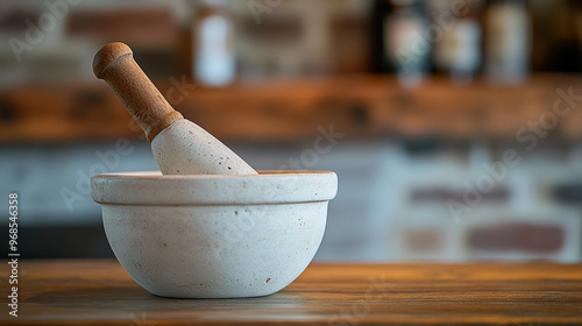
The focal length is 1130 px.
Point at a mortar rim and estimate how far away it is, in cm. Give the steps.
Location: (212, 189)
Edge pixels: (91, 189), (335, 186)
Size in the image = √((335 − 91)² + (189 − 186)²) = 244 px
Physical size ≈ 13.9 cm
Distance = focal length × physical size / size in the image = 1130 × 13.9 / 244 = 64.4 cm
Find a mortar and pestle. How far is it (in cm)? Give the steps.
Location: (203, 204)
Edge pixels: (93, 69), (293, 278)
Size in the image = √((293 − 93)² + (278 − 69)²) = 289 px
Physical size ≈ 16.7 cm
Distance = focal length × physical size / size in the image = 1130 × 16.7 / 289 = 65.3 cm
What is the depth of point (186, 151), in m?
0.687
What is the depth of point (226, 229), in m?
0.641
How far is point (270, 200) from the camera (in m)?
0.643
